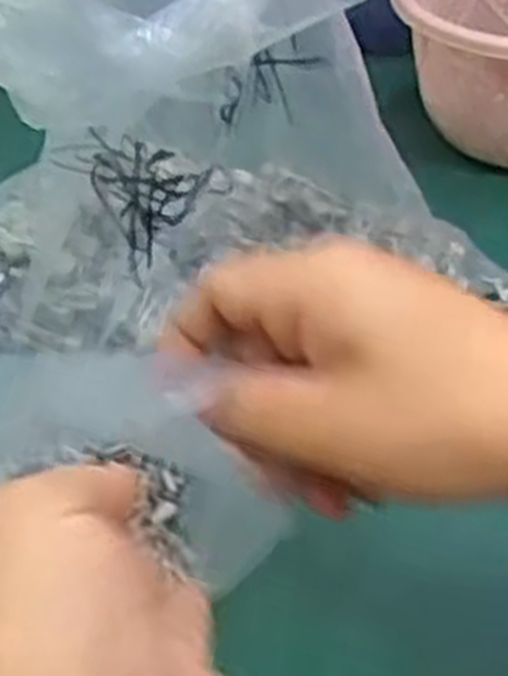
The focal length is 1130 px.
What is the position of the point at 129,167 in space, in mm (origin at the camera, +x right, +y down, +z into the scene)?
(-46, -63, 411)

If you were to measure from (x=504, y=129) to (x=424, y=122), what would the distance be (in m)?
0.059

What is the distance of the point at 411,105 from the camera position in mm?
659

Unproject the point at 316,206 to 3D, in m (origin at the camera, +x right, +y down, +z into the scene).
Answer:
(0.029, -0.061, 0.526)

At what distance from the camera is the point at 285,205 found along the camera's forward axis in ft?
1.720

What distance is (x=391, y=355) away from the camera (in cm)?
29.1

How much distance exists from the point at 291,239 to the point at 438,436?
0.805 ft

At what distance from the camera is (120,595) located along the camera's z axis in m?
0.213

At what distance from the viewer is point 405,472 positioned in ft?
0.971

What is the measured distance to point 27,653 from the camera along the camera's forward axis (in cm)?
19.5

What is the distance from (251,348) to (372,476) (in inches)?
2.17

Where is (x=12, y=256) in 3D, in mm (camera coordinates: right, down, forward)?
(-105, -35, 486)

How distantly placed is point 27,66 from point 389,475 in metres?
0.190

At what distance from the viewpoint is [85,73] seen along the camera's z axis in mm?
366

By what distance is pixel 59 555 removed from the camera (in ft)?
0.692

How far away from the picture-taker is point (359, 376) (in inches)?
11.63
